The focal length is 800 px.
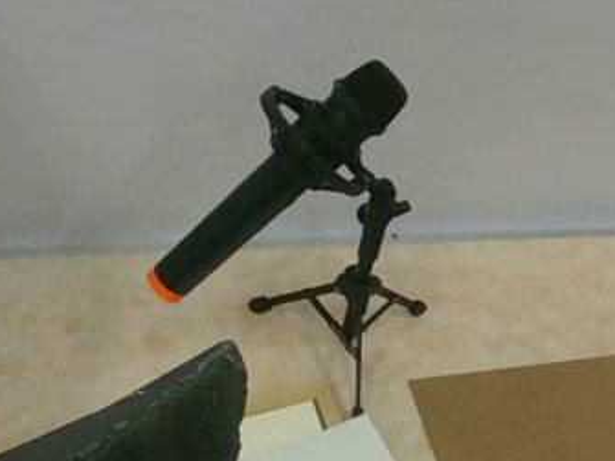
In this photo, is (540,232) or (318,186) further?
(540,232)

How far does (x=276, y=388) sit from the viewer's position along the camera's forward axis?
28.63 inches

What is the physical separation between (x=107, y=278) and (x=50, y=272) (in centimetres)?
5.0

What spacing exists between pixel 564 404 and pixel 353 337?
0.718ft

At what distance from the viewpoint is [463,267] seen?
881 mm

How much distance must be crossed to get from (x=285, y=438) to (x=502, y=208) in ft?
1.318

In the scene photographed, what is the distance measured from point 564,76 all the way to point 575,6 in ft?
0.263

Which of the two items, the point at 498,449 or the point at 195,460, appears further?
the point at 498,449

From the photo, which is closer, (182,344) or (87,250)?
(182,344)

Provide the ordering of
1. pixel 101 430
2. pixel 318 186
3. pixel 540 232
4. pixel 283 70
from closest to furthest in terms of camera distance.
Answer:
pixel 101 430, pixel 318 186, pixel 283 70, pixel 540 232

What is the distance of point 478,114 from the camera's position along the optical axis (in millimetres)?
827

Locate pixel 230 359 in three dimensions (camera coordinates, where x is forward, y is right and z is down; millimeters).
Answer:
(143, -13, 22)

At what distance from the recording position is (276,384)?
0.732 metres

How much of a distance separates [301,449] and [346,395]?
7.0 cm

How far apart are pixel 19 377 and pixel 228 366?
0.619 m

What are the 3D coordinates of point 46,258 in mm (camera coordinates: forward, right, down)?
(817, -240, 27)

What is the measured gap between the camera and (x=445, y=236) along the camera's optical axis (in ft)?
3.036

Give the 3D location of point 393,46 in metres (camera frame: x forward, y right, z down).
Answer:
(0.756, 0.084, -0.173)

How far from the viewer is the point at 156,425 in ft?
0.362

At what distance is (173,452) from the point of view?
116 millimetres

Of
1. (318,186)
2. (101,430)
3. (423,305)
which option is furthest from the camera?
(423,305)

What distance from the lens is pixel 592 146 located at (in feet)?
2.908

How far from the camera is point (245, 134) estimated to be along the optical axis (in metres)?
0.796
